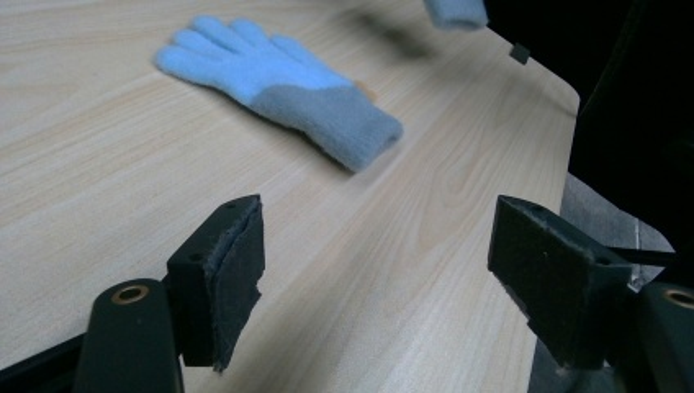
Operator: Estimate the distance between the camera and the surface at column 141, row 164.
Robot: Depth: 14.5 cm.
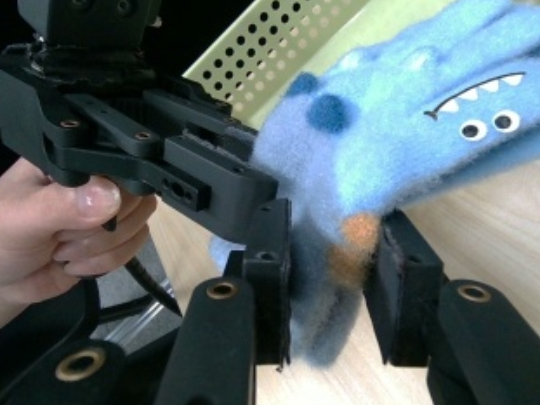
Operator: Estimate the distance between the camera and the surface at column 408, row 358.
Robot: Depth: 7.4 cm.
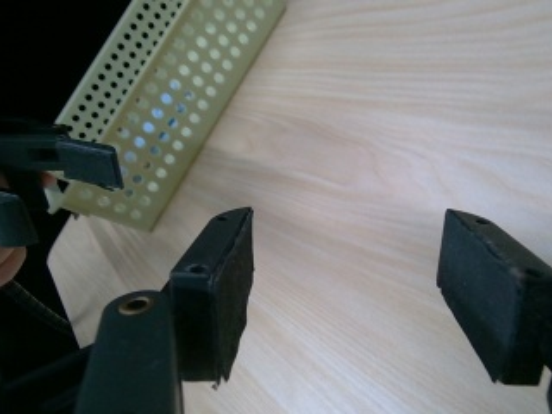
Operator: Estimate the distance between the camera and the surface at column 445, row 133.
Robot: Depth: 18.9 cm.
